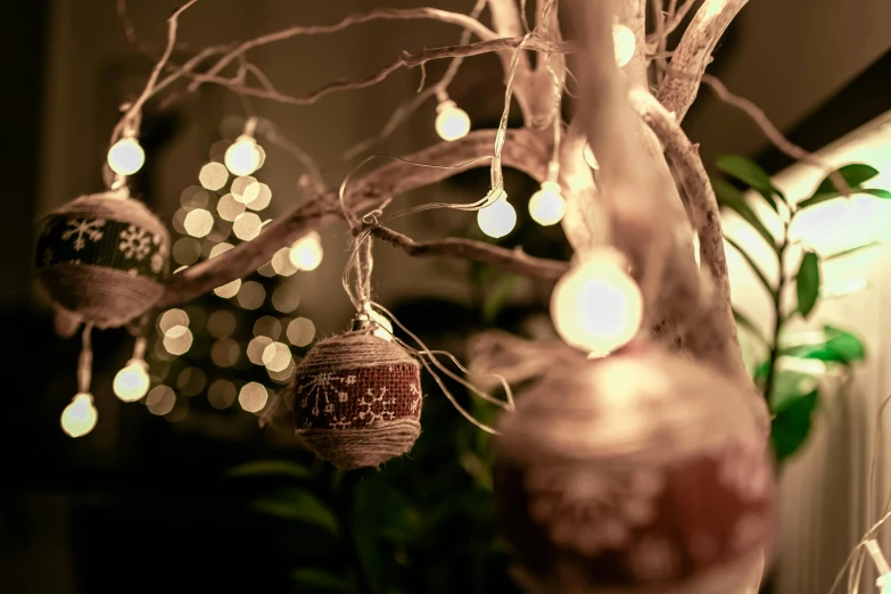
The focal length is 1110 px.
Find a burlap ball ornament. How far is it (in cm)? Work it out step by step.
Position in the image: (634, 479)
Opposite edges: (495, 470), (773, 488)
Size in pixels = √((773 - 495)² + (488 - 470)²) = 279 px
Real size ≈ 8.2 cm
Distance = focal length · real size / size in pixels = 1110 · 8.2 / 279 = 32.6 cm
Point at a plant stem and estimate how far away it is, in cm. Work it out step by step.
Position in the image: (777, 310)
Opposite edges: (768, 405), (791, 212)
Size in pixels = √((791 - 768)² + (405 - 212)²) = 194 px
Real size ≈ 12.6 cm
Distance = focal length · real size / size in pixels = 1110 · 12.6 / 194 = 72.1 cm
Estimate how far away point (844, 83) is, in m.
0.709
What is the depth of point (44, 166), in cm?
98.5
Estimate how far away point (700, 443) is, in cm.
32.4
